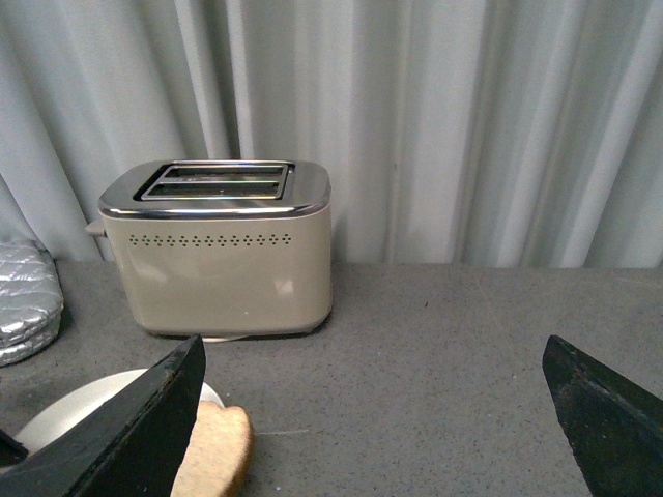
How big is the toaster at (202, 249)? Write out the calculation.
True size ≈ 23.7 cm
Endpoints: (112, 249), (329, 249)
Apparent size = 329 − 112 = 217 px
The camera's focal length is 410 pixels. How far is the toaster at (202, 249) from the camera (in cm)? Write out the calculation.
Depth = focal length × true size ÷ apparent size = 410 × 23.7 ÷ 217 = 44.8 cm
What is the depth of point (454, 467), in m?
0.37
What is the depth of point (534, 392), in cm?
43.9
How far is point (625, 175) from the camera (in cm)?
59.1
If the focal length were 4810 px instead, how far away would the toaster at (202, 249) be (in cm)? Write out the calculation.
Depth = focal length × true size ÷ apparent size = 4810 × 23.7 ÷ 217 = 525.3 cm
